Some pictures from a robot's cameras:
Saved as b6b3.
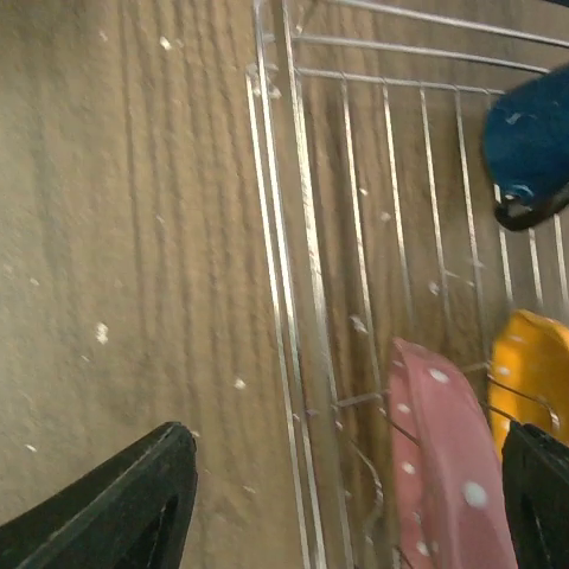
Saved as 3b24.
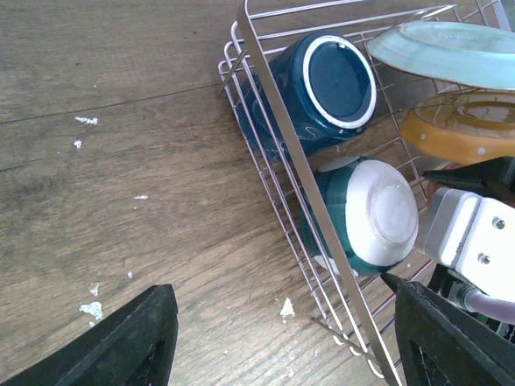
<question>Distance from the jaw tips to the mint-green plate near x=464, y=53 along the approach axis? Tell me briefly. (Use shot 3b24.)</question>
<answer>It's 0.252 metres.</answer>
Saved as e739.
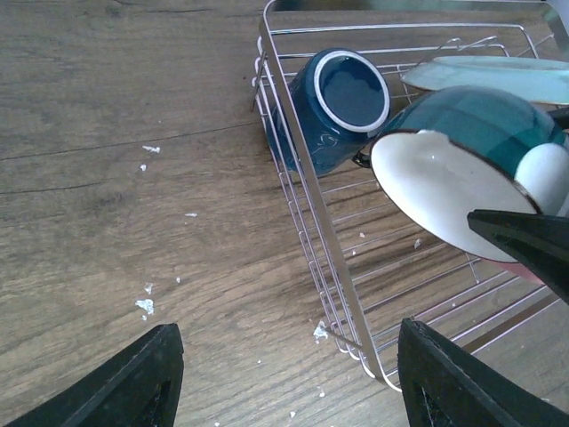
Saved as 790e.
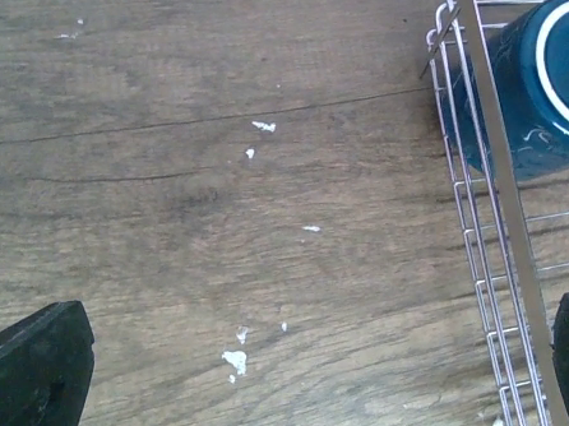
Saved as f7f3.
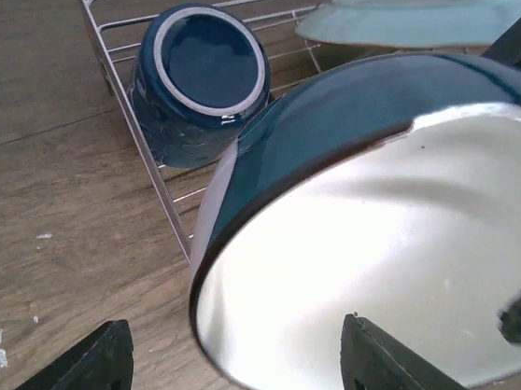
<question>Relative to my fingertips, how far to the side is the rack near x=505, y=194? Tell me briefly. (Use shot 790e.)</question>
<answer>Estimate: 0.082 metres right.</answer>
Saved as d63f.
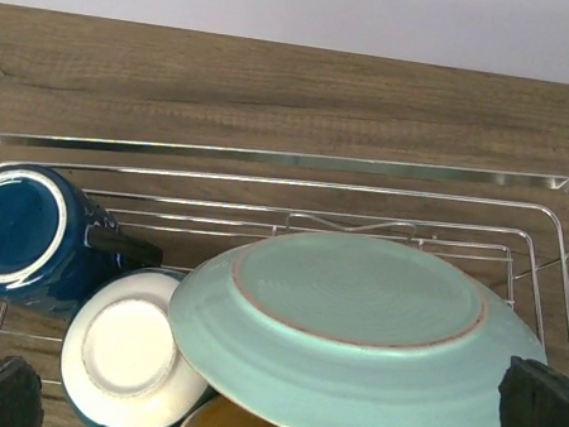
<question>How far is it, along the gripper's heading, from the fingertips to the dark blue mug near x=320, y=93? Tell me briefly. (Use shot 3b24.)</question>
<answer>Around 0.168 metres to go.</answer>
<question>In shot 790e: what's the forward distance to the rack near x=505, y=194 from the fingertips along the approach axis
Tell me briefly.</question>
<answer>About 0.121 metres.</answer>
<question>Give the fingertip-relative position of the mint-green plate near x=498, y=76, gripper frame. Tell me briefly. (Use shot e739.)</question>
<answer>Travel 0.190 metres right, 0.056 metres up and 0.266 metres forward.</answer>
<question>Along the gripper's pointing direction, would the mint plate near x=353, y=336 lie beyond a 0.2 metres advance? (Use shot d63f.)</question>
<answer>Nope.</answer>
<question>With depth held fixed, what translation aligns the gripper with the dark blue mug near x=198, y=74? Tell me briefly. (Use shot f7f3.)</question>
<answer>The move is 0.022 metres left and 0.052 metres up.</answer>
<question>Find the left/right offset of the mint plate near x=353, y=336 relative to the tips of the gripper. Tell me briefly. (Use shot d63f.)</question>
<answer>Something like 0.037 metres right.</answer>
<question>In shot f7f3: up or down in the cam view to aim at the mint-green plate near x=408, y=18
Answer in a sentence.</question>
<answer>Shift up, then it points at the mint-green plate near x=408, y=18.</answer>
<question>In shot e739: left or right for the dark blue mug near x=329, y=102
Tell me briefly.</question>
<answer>My answer: right.</answer>
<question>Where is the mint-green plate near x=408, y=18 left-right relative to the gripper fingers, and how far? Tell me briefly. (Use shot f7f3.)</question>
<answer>It comes to 0.121 metres right.</answer>
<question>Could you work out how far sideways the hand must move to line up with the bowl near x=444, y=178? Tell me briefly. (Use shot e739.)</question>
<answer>0.090 metres right, approximately.</answer>
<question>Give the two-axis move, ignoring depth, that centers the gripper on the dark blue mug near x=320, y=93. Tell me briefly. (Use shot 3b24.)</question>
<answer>Go 0.024 metres right and 0.026 metres up.</answer>
